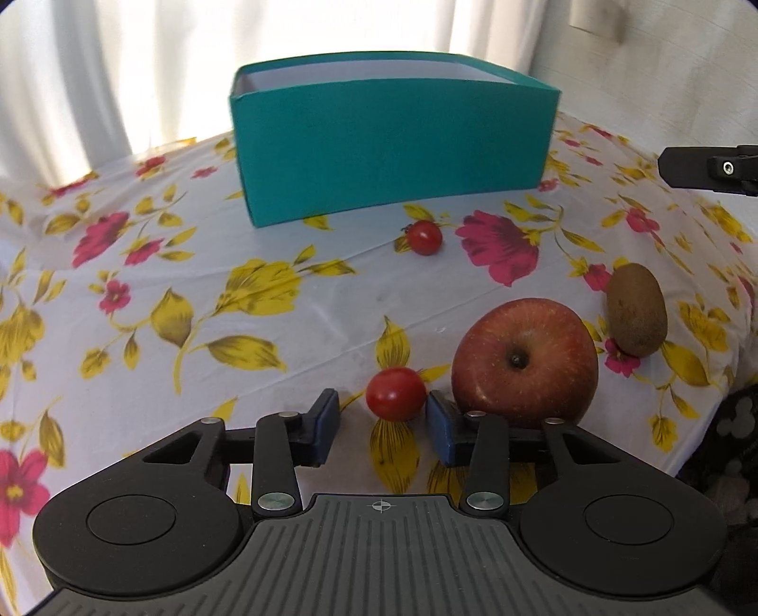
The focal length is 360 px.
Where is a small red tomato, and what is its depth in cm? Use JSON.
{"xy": [396, 394], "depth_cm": 14.7}
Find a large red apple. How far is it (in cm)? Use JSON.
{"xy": [525, 364], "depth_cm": 13.0}
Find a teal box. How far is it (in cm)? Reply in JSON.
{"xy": [356, 129], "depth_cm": 23.0}
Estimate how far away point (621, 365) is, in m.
0.18
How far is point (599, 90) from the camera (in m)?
0.48
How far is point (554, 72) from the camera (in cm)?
55.0
